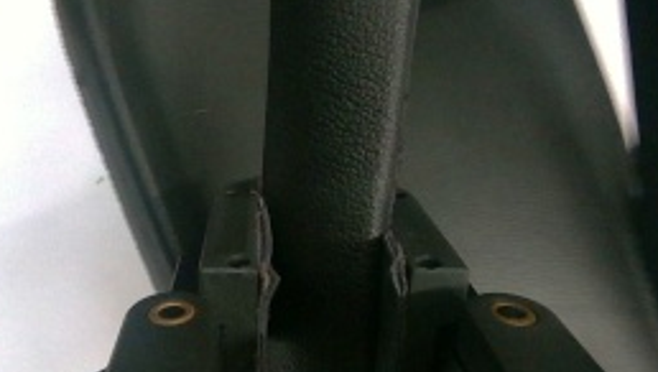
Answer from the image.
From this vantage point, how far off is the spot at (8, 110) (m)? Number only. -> 0.301
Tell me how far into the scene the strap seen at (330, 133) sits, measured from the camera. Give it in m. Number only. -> 0.088
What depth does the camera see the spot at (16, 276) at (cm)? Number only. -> 28.2
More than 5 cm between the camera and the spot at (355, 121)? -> Yes.
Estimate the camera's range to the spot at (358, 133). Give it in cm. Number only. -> 8.8
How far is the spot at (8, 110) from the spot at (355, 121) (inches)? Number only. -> 11.3
